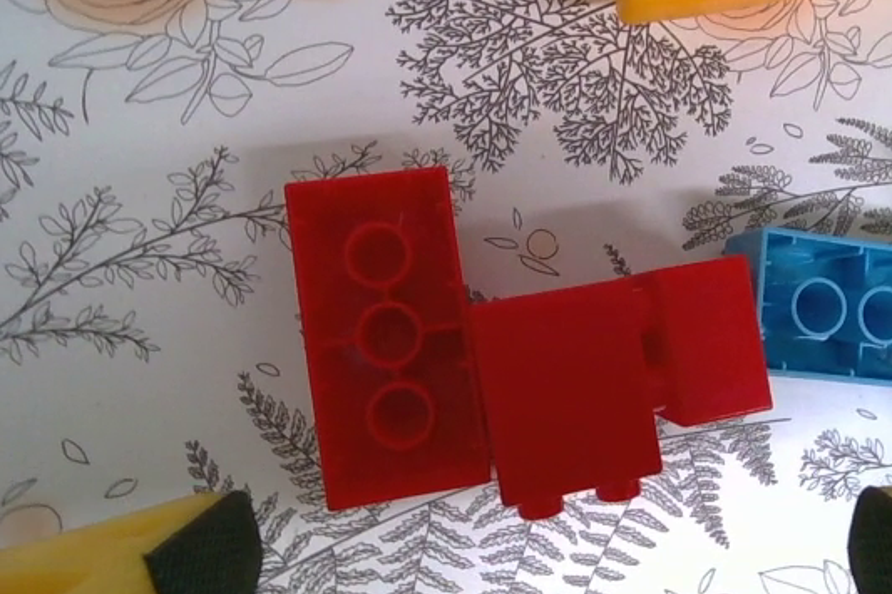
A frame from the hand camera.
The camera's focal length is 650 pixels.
Q1. If a sideways scanning beam hits the upside-down red brick seen at (x=385, y=332) after the blue brick seen at (x=886, y=323), is it travelling toward the left or right?
A1. left

Q2. The blue brick seen at (x=886, y=323) should sit in the middle of the final image. Adding canvas is not allowed, only trimming: which side, left or right?
A2. left

